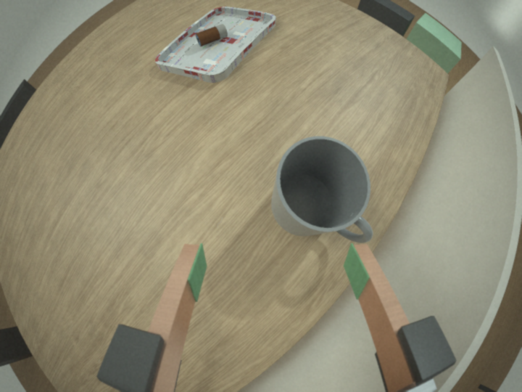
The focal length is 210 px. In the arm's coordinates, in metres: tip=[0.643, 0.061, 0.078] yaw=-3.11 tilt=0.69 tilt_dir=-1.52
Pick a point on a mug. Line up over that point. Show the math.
Mug: pixel (321, 189)
Spot straight below the gripper: (269, 249)
Gap right in the image ≈ 0.071 m
Gap up in the image ≈ 0.078 m
Image right, in the arm's axes = (cos(yaw), sin(yaw)) = (cos(-3.11), sin(-3.11)) = (-1.000, -0.032)
Image up, in the arm's axes = (-sin(yaw), cos(yaw)) = (0.032, -1.000)
Move = gap right × image right + gap up × image up = 0.071 × (-1.000, -0.032) + 0.078 × (0.032, -1.000) = (-0.069, -0.080) m
Goal = tip + move = (0.643, 0.061) + (-0.069, -0.080) = (0.574, -0.019) m
Length of the move = √((-0.069)² + (-0.080)²) = 0.106 m
Lined up already (within 0.02 m)? 0.106 ≥ 0.02, so no
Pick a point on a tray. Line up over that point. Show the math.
Tray: pixel (217, 49)
Spot straight below the gripper: (269, 249)
Gap right in the image ≈ -0.104 m
Gap up in the image ≈ 0.372 m
Image right, in the arm's axes = (cos(yaw), sin(yaw)) = (cos(-3.11), sin(-3.11)) = (-1.000, -0.032)
Image up, in the arm's axes = (-sin(yaw), cos(yaw)) = (0.032, -1.000)
Move = gap right × image right + gap up × image up = -0.104 × (-1.000, -0.032) + 0.372 × (0.032, -1.000) = (0.116, -0.369) m
Goal = tip + move = (0.643, 0.061) + (0.116, -0.369) = (0.759, -0.308) m
Length of the move = √(0.116² + (-0.369)²) = 0.387 m
Lined up already (within 0.02 m)? 0.387 ≥ 0.02, so no
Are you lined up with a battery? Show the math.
Battery: pixel (211, 35)
Spot straight below the gripper: (269, 249)
Gap right in the image ≈ -0.116 m
Gap up in the image ≈ 0.395 m
Image right, in the arm's axes = (cos(yaw), sin(yaw)) = (cos(-3.11), sin(-3.11)) = (-1.000, -0.032)
Image up, in the arm's axes = (-sin(yaw), cos(yaw)) = (0.032, -1.000)
Move = gap right × image right + gap up × image up = -0.116 × (-1.000, -0.032) + 0.395 × (0.032, -1.000) = (0.129, -0.391) m
Goal = tip + move = (0.643, 0.061) + (0.129, -0.391) = (0.772, -0.330) m
Length of the move = √(0.129² + (-0.391)²) = 0.412 m
Lined up (within 0.02 m)? 0.412 ≥ 0.02, so no
